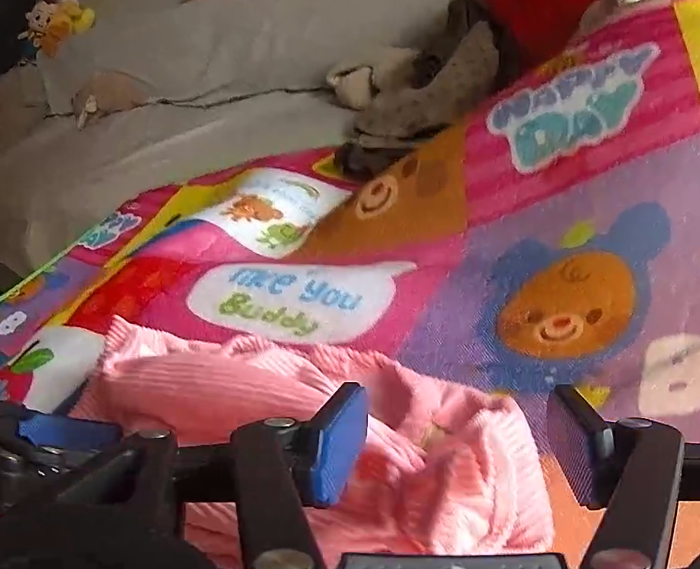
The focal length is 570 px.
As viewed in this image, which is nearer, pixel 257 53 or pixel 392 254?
pixel 392 254

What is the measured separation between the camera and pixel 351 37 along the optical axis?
114.3 cm

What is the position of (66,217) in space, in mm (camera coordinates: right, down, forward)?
(-550, -121, 999)

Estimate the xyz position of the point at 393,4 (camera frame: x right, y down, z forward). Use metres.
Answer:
(0.073, -0.575, 1.077)

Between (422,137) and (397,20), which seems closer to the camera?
(422,137)

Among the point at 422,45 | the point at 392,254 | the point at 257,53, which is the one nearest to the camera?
the point at 392,254

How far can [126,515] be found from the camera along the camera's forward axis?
0.212ft

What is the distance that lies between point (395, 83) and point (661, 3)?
55.2cm

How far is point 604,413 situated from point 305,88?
1.13 meters

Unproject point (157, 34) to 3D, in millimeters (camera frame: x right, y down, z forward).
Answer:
(-596, -721, 1516)

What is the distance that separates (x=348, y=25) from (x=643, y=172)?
987mm

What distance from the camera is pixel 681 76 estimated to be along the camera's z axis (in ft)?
1.02

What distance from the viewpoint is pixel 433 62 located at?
84.8cm

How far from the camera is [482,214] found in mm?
411

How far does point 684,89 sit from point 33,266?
1186mm

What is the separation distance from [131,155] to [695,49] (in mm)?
1029

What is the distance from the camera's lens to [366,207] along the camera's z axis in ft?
1.67

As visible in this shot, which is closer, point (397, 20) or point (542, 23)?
point (542, 23)

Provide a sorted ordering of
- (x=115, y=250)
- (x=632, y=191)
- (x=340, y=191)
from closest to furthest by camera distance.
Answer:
1. (x=632, y=191)
2. (x=340, y=191)
3. (x=115, y=250)

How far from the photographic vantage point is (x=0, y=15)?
194.2cm

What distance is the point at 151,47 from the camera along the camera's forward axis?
1.53m

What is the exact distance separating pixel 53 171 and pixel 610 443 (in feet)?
4.49

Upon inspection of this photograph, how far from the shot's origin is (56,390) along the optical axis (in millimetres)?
351
